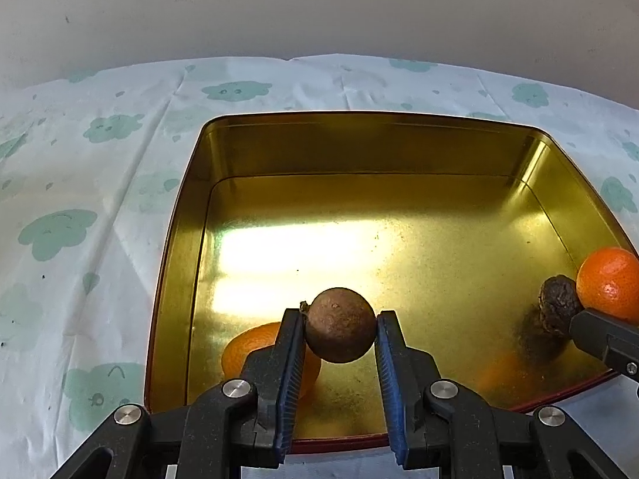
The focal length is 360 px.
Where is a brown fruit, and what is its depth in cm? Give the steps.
Location: (341, 317)
Edges: (338, 363), (343, 288)
Size in the image = sqrt((343 - 338)^2 + (363 - 288)^2) = 75 px
Actual size ≈ 2.4 cm
Distance from the camera = focal length * actual size / size in the image = 360 * 2.4 / 75 = 11.5 cm
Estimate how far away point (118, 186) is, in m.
0.223
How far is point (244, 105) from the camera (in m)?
0.306
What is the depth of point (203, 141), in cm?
18.8
